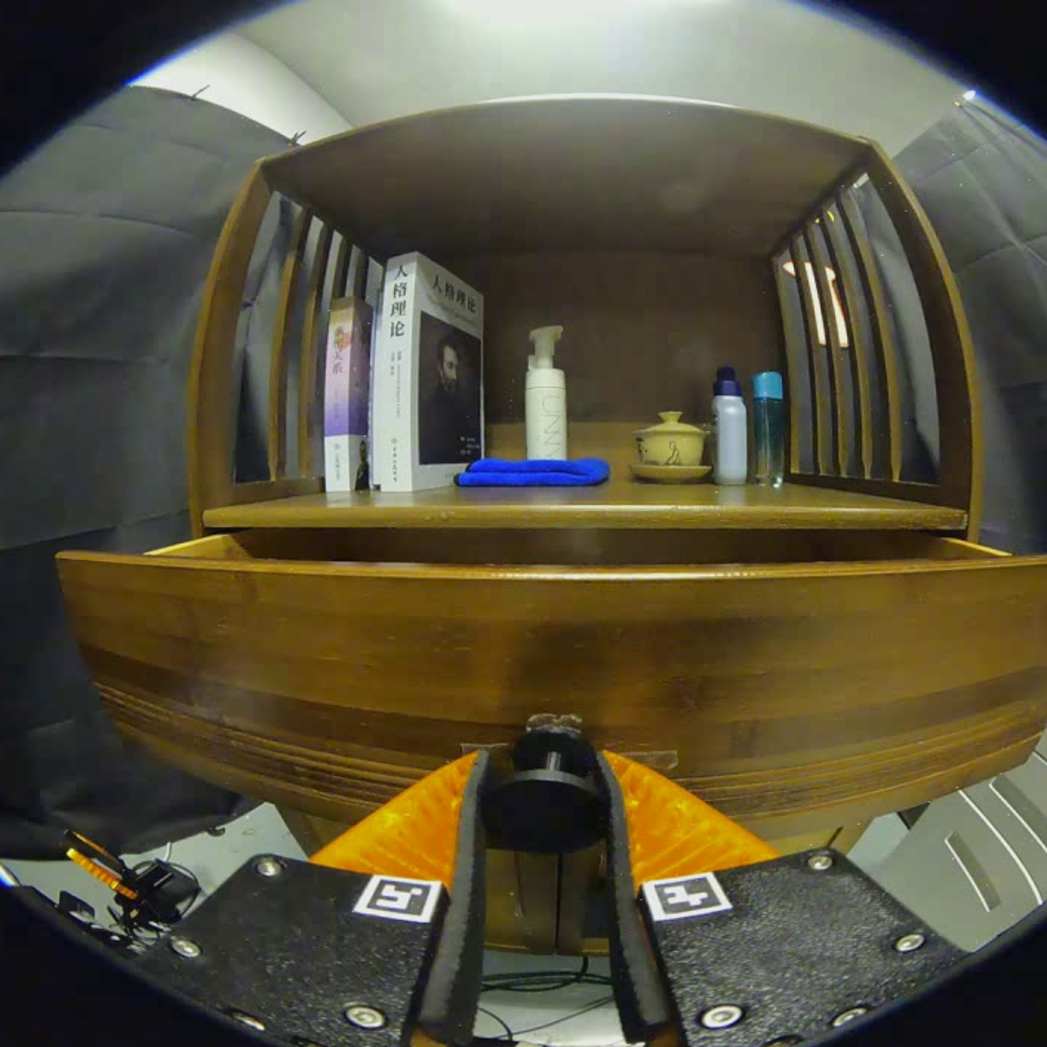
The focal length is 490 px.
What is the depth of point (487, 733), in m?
0.171
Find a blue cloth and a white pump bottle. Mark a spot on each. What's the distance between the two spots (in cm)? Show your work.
Blue cloth: at (496, 471), depth ≈ 47.3 cm
White pump bottle: at (542, 375), depth ≈ 49.4 cm
Gap across the image ≈ 13.6 cm
Depth gap = 49.4 - 47.3 = 2.1 cm
Total distance = √(gap across the image² + depth gap²) = √(13.6² + 2.1²) = 13.8 cm
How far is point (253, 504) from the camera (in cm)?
33.5
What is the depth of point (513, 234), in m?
0.495
